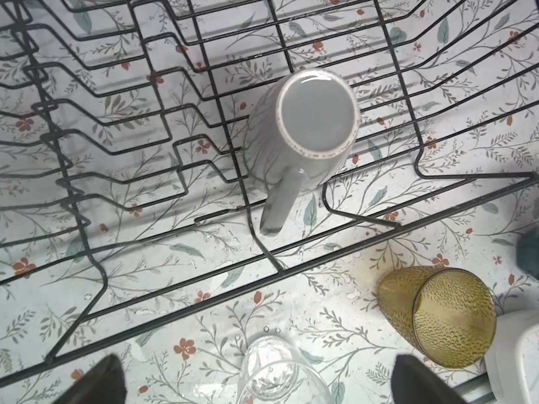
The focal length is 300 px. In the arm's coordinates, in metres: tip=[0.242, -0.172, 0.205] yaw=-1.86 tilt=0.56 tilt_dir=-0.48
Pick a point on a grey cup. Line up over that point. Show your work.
Grey cup: at (306, 115)
Going straight down, the gripper lands at: (244, 274)
Offset right in the image ≈ 0.033 m
Offset up in the image ≈ 0.106 m
Image right, in the arm's axes = (cos(yaw), sin(yaw)) = (cos(-1.86), sin(-1.86)) = (-0.285, -0.958)
Image up, in the arm's axes = (-sin(yaw), cos(yaw)) = (0.958, -0.285)
Move = offset right × image right + offset up × image up = 0.033 × (-0.285, -0.958) + 0.106 × (0.958, -0.285) = (0.092, -0.062) m
New position = tip + move = (0.242, -0.172) + (0.092, -0.062) = (0.334, -0.234) m
Length of the move = √(0.092² + (-0.062)²) = 0.111 m
Lined up already (within 0.02 m)? 0.111 ≥ 0.02, so no
